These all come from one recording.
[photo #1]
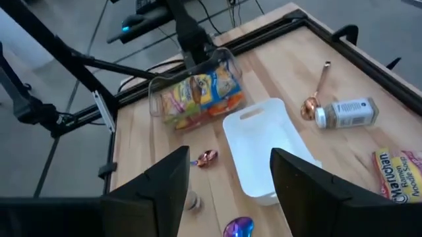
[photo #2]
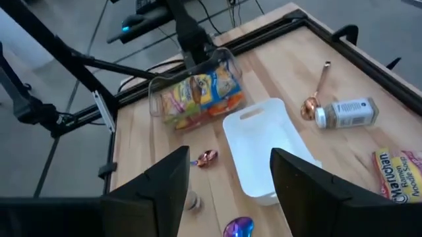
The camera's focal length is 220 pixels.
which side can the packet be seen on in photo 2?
Right.
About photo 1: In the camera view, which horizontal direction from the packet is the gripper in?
Left.
